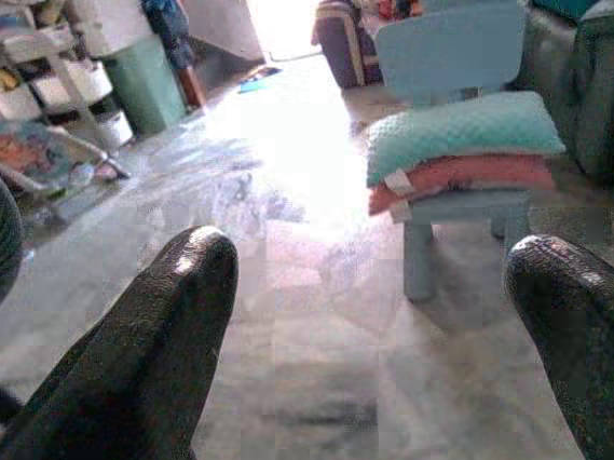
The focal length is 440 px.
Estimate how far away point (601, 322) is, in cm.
7.1
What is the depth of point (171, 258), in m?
0.083
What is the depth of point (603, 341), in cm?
7.1
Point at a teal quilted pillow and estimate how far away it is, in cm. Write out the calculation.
Position in the image: (503, 122)
Edges: (368, 151), (550, 119)
Size in the image = sqrt((550 - 368)^2 + (151 - 119)^2) = 185 px
Actual size: about 40.7 cm
Distance from the camera = focal length * actual size / size in the image = 440 * 40.7 / 185 = 96.8 cm
